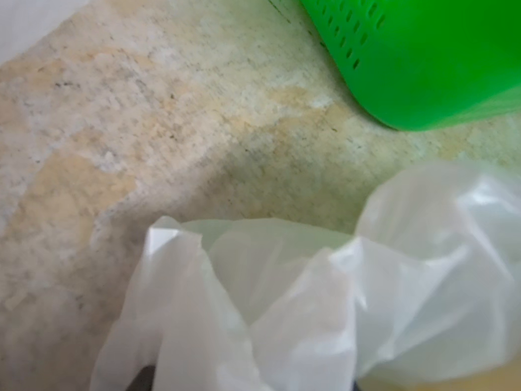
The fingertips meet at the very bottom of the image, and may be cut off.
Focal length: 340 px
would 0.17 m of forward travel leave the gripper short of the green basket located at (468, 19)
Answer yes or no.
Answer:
no
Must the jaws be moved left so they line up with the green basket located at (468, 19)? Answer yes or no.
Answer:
no
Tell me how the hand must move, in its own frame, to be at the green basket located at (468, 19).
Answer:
right: 0.082 m; up: 0.086 m; forward: 0.071 m
